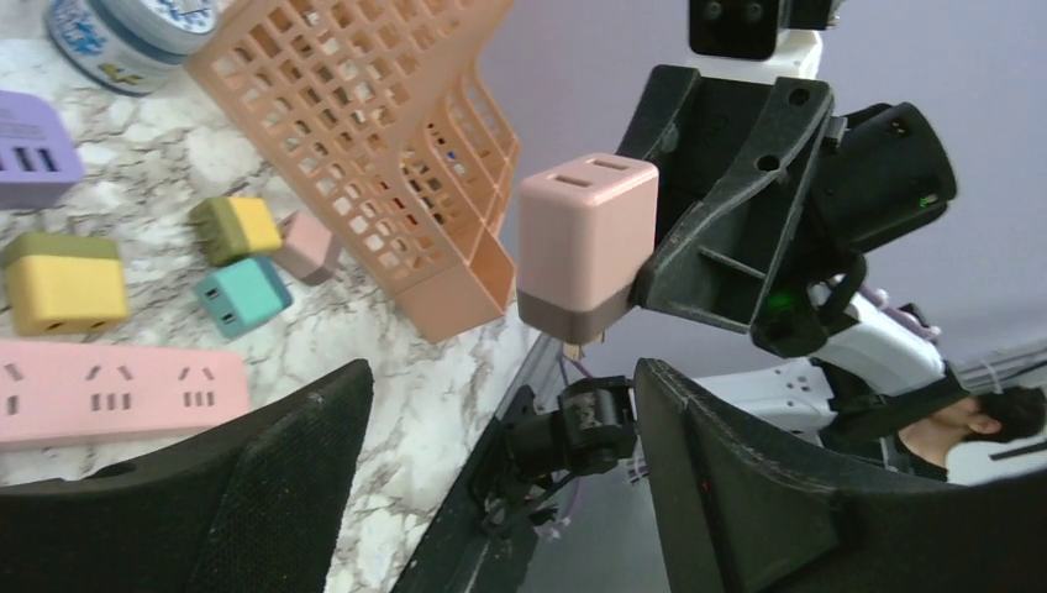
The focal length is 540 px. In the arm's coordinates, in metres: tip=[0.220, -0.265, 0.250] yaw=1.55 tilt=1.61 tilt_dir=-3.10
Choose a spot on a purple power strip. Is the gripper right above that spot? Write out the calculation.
Purple power strip: pixel (41, 167)
Going straight down, the gripper lands at: (65, 544)
Offset right in the picture ~ -0.107 m
Offset up in the picture ~ 0.142 m
Picture right, in the arm's axes = (cos(yaw), sin(yaw)) = (cos(1.55), sin(1.55)) = (0.021, 1.000)
Picture up, in the arm's axes = (-sin(yaw), cos(yaw)) = (-1.000, 0.021)
Move = offset right * picture right + offset up * picture up = -0.107 * (0.021, 1.000) + 0.142 * (-1.000, 0.021) = (-0.144, -0.104) m
Target = tip + move = (0.220, -0.265) + (-0.144, -0.104) = (0.076, -0.369) m
Distance to move = sqrt((-0.144)**2 + (-0.104)**2) = 0.178 m
Lined up (within 0.02 m)? 0.178 >= 0.02, so no
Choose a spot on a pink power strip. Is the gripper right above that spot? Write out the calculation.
Pink power strip: pixel (85, 392)
Going straight down, the gripper lands at: (65, 544)
Offset right in the picture ~ -0.035 m (measured in the arm's xy plane; from this camera angle, the point appears right of the landing spot)
Offset up in the picture ~ 0.052 m
Picture right, in the arm's axes = (cos(yaw), sin(yaw)) = (cos(1.55), sin(1.55)) = (0.021, 1.000)
Picture up, in the arm's axes = (-sin(yaw), cos(yaw)) = (-1.000, 0.021)
Move = offset right * picture right + offset up * picture up = -0.035 * (0.021, 1.000) + 0.052 * (-1.000, 0.021) = (-0.053, -0.034) m
Target = tip + move = (0.220, -0.265) + (-0.053, -0.034) = (0.167, -0.299) m
Distance to move = sqrt((-0.053)**2 + (-0.034)**2) = 0.063 m
Lined up (within 0.02 m)? 0.063 >= 0.02, so no
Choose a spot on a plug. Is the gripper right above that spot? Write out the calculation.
Plug: pixel (241, 293)
Going straight down, the gripper lands at: (65, 544)
Offset right in the picture ~ 0.007 m
Offset up in the picture ~ 0.152 m
Picture right, in the arm's axes = (cos(yaw), sin(yaw)) = (cos(1.55), sin(1.55)) = (0.021, 1.000)
Picture up, in the arm's axes = (-sin(yaw), cos(yaw)) = (-1.000, 0.021)
Move = offset right * picture right + offset up * picture up = 0.007 * (0.021, 1.000) + 0.152 * (-1.000, 0.021) = (-0.152, 0.010) m
Target = tip + move = (0.220, -0.265) + (-0.152, 0.010) = (0.068, -0.255) m
Distance to move = sqrt((-0.152)**2 + 0.010**2) = 0.152 m
Lined up (within 0.02 m)? 0.152 >= 0.02, so no
